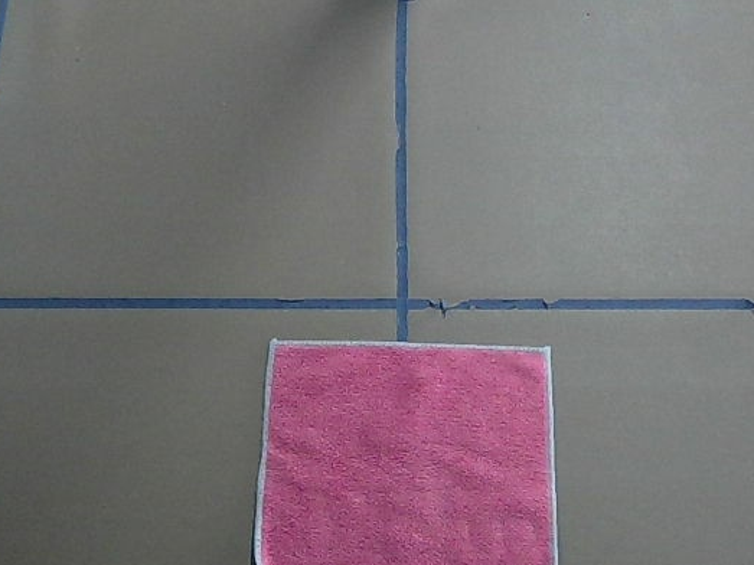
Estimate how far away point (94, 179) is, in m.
0.939
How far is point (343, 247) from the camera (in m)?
0.919
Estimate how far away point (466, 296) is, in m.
0.898
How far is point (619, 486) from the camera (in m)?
0.838
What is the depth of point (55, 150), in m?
0.947
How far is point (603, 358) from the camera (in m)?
0.885
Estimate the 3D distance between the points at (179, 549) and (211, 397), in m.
0.134
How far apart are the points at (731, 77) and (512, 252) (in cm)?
29.4
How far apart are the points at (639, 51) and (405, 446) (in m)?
0.472
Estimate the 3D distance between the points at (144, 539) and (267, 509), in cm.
10.2
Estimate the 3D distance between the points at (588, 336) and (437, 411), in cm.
15.3
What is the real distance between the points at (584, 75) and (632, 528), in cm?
45.6
